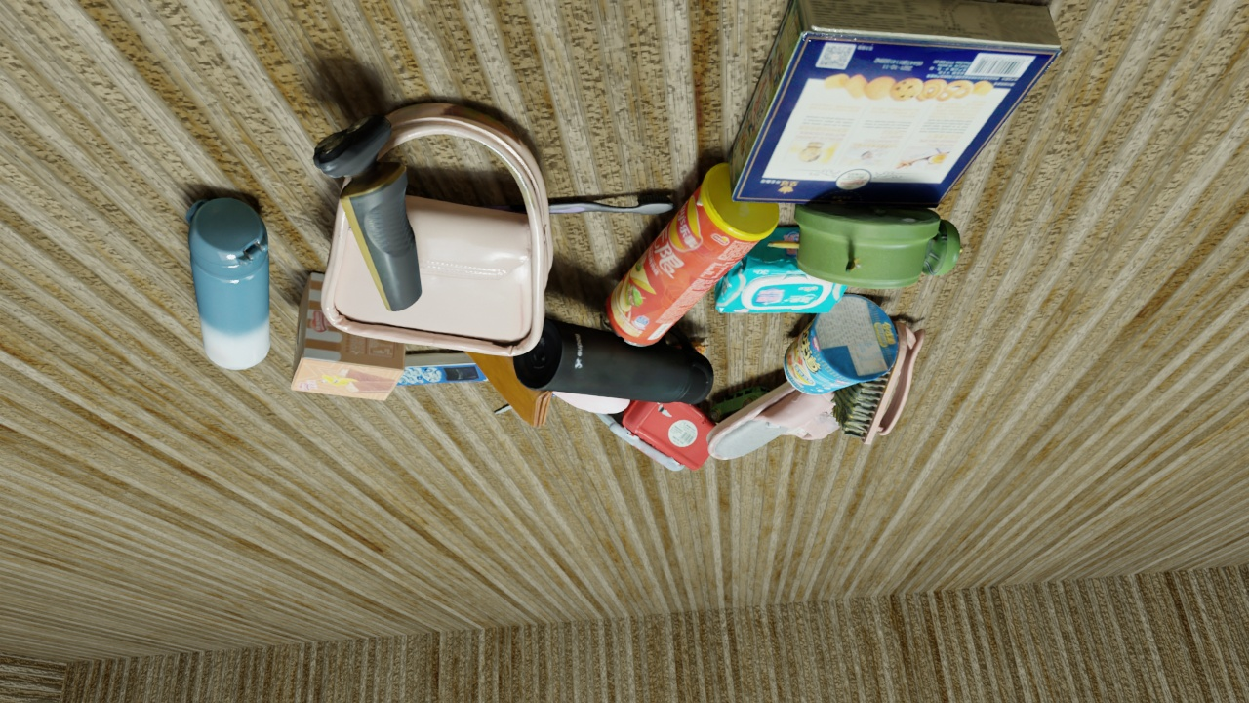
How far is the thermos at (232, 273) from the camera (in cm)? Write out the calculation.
Opposite edges: (225, 198), (238, 369)
Real size parallel to the image plane ≈ 15.6 cm
Size in the image = sqrt((238 - 225)^2 + (369 - 198)^2) = 171 px
Focal length ≈ 900 px
Depth = focal length * real size / size in the image = 900 * 15.6 / 171 = 82.1 cm
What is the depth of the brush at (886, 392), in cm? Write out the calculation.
Opposite edges: (925, 332), (841, 430)
Real size parallel to the image plane ≈ 14.9 cm
Size in the image = sqrt((925 - 841)^2 + (430 - 332)^2) = 129 px
Depth = focal length * real size / size in the image = 900 * 14.9 / 129 = 104.0 cm
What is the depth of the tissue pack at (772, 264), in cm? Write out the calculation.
Opposite edges: (714, 288), (846, 288)
Real size parallel to the image plane ≈ 12.7 cm
Size in the image = 846 - 714 = 132 px
Depth = focal length * real size / size in the image = 900 * 12.7 / 132 = 86.6 cm
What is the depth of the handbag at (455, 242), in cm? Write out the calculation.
Opposite edges: (437, 102), (437, 348)
Real size parallel to the image plane ≈ 20.2 cm
Size in the image = 348 - 102 = 246 px
Depth = focal length * real size / size in the image = 900 * 20.2 / 246 = 73.9 cm
